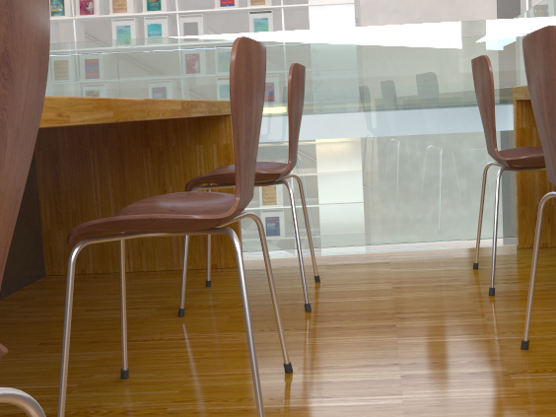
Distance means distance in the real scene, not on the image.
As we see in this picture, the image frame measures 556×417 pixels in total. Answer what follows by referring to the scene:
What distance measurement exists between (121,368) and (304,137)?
5.03 feet

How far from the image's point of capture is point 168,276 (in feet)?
10.2

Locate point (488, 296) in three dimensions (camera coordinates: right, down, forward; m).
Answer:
(0.61, 0.25, 2.49)

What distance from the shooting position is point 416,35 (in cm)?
781

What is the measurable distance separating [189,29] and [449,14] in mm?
5153

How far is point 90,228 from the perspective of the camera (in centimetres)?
153

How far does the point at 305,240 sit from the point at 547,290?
3.48ft

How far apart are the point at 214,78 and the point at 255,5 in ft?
19.5

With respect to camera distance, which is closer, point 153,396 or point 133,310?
point 153,396

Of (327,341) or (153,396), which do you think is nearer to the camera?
(153,396)

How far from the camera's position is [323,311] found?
96.3 inches

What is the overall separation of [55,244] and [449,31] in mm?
5362

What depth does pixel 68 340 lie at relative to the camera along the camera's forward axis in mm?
1543

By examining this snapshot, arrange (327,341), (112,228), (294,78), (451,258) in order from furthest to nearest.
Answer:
(451,258) > (294,78) > (327,341) > (112,228)

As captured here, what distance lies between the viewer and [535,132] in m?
3.18

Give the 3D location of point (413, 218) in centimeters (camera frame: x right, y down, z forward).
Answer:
(52, 4, 330)

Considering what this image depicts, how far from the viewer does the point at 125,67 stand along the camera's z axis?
3263 millimetres

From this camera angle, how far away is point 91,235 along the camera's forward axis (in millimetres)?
1673

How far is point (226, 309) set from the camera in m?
2.55

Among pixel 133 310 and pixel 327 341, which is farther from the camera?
pixel 133 310

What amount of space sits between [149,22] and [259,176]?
7.08 metres

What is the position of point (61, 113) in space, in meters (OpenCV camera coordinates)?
(-0.35, -0.15, 1.45)

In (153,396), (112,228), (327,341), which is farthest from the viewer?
(327,341)
